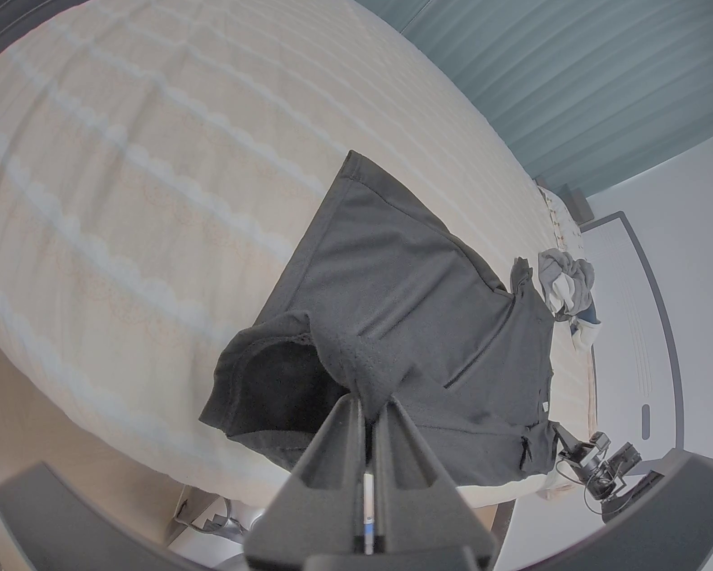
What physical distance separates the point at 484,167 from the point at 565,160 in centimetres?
141.9

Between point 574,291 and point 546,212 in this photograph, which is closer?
point 574,291

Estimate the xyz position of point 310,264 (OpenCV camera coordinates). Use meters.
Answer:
(-0.037, -0.017, 0.188)

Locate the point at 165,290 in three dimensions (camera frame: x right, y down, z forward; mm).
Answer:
(-124, 4, 127)

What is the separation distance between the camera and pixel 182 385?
0.12 metres

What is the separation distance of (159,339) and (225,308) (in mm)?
48

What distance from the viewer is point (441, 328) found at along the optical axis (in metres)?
0.25

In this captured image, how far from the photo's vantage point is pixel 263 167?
0.627 ft

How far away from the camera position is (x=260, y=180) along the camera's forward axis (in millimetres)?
187

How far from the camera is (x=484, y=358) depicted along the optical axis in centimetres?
27.8

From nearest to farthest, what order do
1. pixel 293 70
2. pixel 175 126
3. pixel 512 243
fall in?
pixel 175 126
pixel 293 70
pixel 512 243

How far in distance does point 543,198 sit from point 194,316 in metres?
1.69

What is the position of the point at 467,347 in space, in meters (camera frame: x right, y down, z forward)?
(0.136, 0.077, 0.266)

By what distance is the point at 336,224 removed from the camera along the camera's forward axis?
0.695 ft

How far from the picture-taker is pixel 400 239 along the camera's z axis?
0.25m

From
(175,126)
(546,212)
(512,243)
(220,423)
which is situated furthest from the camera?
(546,212)

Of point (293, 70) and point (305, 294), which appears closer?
point (305, 294)

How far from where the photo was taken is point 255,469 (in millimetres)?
130

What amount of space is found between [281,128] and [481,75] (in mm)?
1525

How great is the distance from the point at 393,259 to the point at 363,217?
0.172 feet

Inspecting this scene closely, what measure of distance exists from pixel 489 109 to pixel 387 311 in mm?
1647

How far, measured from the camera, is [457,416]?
219 mm

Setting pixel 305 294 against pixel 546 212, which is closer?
pixel 305 294
